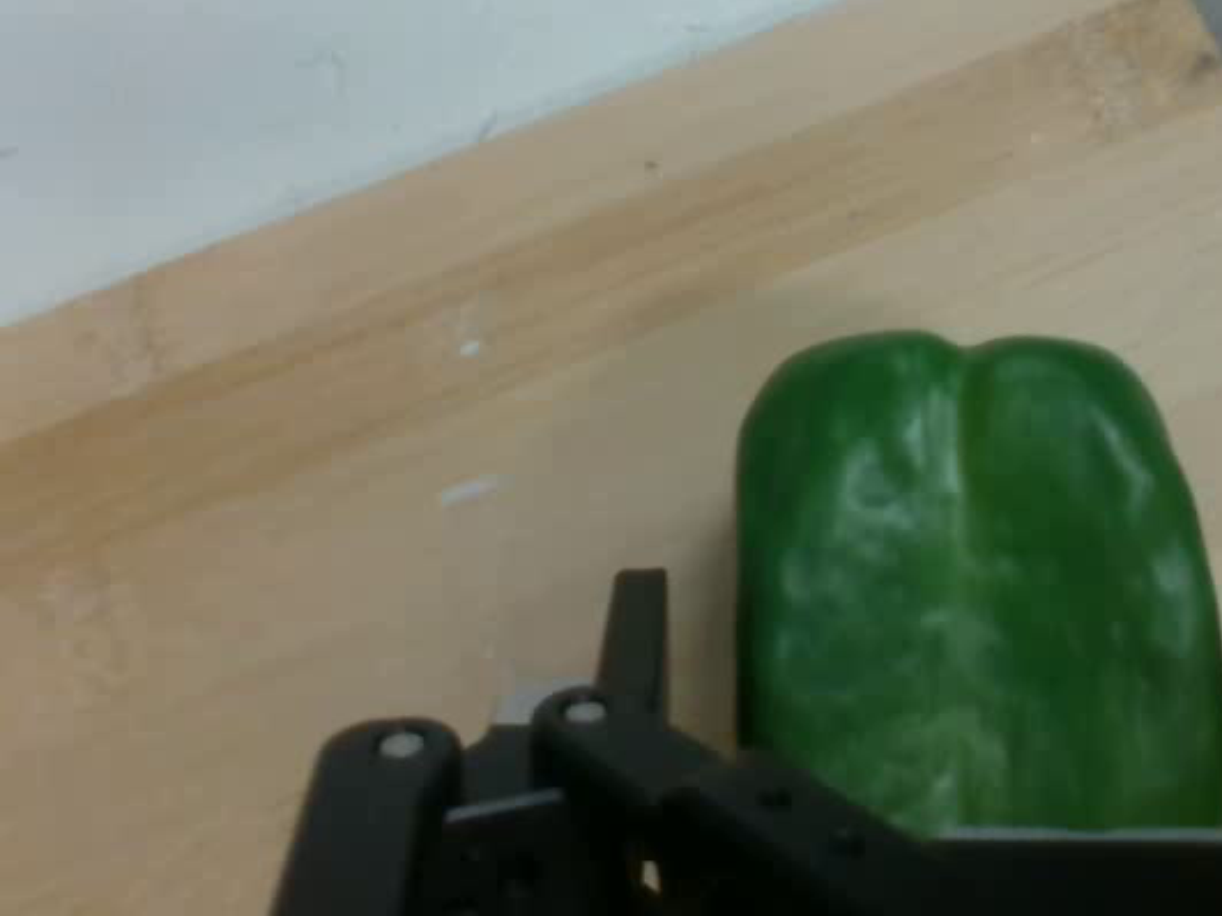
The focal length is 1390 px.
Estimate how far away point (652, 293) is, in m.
0.248
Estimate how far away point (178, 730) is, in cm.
22.7
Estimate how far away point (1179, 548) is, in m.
0.171
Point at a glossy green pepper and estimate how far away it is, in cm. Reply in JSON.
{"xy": [979, 638], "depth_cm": 16.8}
